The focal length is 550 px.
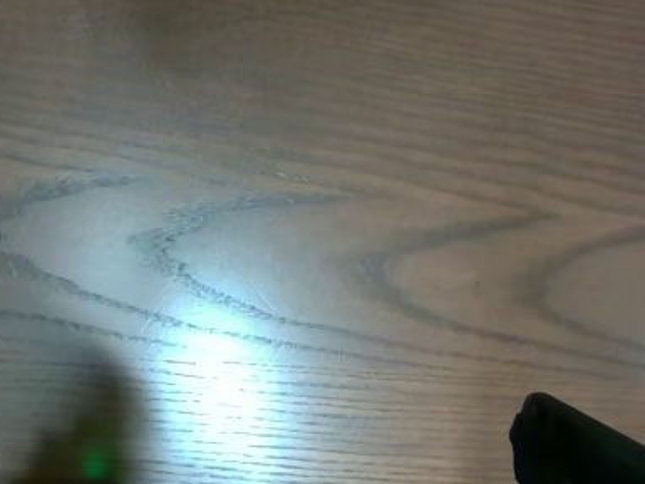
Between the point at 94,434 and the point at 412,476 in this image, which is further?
the point at 412,476

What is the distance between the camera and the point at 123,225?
0.256m

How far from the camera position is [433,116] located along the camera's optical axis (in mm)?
278

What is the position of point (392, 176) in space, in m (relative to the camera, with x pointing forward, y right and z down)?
(0.282, 0.034, -0.033)

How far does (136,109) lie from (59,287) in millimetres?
97

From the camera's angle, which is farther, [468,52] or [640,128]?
[640,128]

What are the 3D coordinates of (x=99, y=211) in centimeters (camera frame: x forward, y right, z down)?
(25.2, -10.8, -1.5)

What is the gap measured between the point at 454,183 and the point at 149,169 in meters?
0.154

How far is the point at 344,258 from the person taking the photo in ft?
0.947

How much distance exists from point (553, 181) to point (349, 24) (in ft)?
0.450

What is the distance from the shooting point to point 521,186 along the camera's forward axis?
0.300m

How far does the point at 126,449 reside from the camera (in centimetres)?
29.1

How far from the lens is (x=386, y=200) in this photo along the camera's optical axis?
28.5 cm

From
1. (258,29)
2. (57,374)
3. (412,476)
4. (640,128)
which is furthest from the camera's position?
(412,476)

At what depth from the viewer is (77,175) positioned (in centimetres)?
24.4

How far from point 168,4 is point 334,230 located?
5.27 inches

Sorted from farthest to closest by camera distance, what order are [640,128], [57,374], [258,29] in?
[640,128], [57,374], [258,29]

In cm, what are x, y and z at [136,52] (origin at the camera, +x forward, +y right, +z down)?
(23.6, -8.4, -8.6)

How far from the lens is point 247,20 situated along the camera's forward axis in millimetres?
244

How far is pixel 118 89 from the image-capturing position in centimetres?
23.8

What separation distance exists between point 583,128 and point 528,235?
0.200 ft

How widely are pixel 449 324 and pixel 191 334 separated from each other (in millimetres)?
142

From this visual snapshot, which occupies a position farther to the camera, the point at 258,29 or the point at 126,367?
the point at 126,367
